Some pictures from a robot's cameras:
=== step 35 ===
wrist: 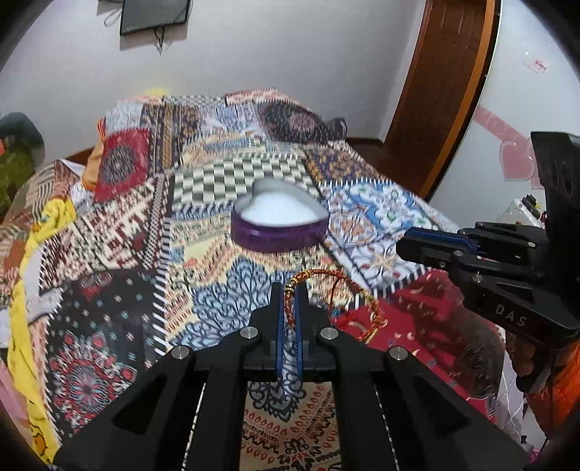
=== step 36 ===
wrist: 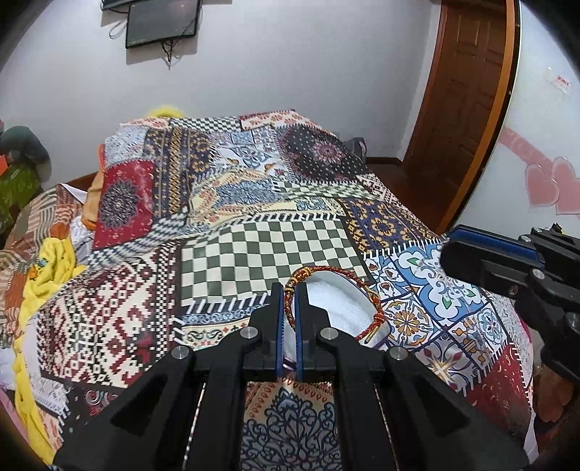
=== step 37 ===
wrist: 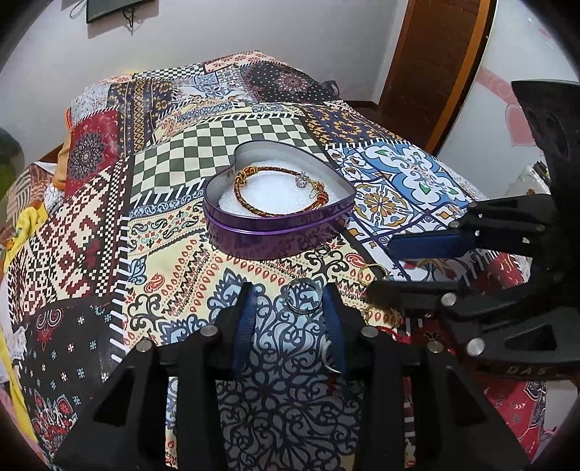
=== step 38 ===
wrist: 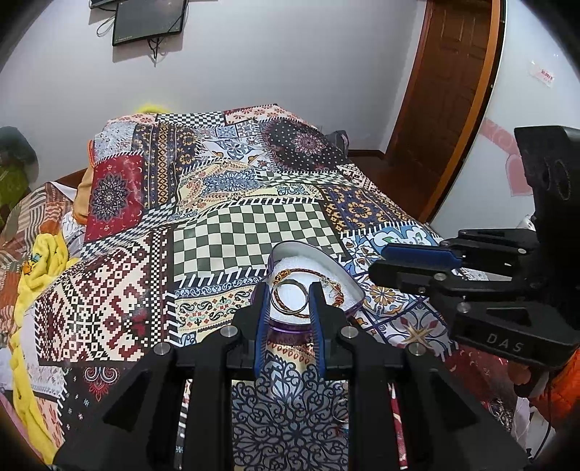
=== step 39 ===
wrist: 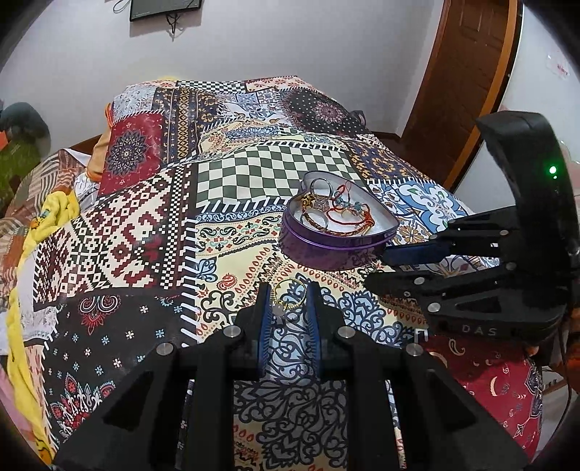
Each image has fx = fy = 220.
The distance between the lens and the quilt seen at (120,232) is 0.169 m.
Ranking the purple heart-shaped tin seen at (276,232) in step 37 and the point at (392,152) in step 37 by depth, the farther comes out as the point at (392,152) in step 37.
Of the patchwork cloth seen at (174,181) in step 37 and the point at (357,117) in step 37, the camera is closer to the patchwork cloth seen at (174,181) in step 37.
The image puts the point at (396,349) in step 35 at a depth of 0.066 m.
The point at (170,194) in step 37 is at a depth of 0.172 m.
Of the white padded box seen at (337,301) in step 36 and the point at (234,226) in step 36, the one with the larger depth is the point at (234,226) in step 36.
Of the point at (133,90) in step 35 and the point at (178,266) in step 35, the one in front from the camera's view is the point at (178,266) in step 35.
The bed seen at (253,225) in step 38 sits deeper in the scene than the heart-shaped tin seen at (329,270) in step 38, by 0.055 m.
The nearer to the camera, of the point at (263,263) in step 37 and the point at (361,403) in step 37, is the point at (361,403) in step 37.
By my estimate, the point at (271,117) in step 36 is 0.689 m from the camera.
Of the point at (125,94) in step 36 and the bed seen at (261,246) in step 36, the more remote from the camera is the point at (125,94) in step 36.
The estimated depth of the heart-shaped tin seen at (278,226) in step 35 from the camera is 0.203 m.
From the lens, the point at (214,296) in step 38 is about 0.206 m away.
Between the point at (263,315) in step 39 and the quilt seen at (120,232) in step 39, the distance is 0.175 m.
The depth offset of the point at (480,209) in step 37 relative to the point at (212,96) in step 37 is -0.337 m.
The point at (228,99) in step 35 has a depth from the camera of 0.702 m.
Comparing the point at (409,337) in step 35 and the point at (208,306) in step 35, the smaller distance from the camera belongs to the point at (409,337) in step 35.
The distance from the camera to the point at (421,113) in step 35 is 1.510 m.
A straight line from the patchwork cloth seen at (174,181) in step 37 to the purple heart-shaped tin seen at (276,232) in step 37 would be 0.121 m long.
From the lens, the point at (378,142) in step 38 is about 2.038 m away.
